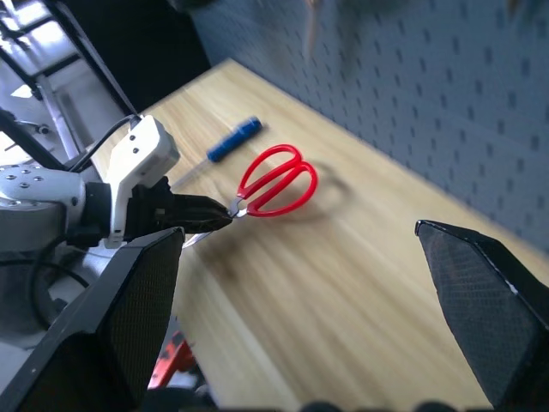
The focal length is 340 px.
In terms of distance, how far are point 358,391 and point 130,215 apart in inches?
9.18

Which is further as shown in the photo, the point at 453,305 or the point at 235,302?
the point at 235,302

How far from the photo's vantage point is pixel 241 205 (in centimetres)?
38.4

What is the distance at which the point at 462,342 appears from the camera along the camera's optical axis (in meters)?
0.082

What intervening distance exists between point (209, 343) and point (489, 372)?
0.899 ft

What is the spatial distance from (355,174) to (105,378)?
1.141ft

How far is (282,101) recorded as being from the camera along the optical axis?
0.491 m

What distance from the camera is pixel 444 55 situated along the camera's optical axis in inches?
9.56

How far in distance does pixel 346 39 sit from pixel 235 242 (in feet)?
0.756

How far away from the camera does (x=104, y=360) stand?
6.3 cm

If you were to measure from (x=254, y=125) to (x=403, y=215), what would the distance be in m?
0.228

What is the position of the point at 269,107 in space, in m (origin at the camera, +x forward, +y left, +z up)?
(0.490, 0.001, 0.143)

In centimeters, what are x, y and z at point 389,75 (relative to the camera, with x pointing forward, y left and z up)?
(30.2, -10.7, 11.7)

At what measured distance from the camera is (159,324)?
0.084 metres

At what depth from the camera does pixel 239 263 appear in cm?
35.0

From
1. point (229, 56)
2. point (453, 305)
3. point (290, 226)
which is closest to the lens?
point (453, 305)

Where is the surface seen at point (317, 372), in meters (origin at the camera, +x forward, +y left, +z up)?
(0.278, -0.039, -0.137)

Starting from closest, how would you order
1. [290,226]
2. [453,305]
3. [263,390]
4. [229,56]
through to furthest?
[453,305]
[263,390]
[290,226]
[229,56]

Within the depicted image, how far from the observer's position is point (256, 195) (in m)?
0.391

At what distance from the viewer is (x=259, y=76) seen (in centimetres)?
54.5

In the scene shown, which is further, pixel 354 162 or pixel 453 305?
pixel 354 162

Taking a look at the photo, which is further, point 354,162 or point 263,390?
point 354,162

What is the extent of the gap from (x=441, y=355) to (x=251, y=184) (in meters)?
0.236
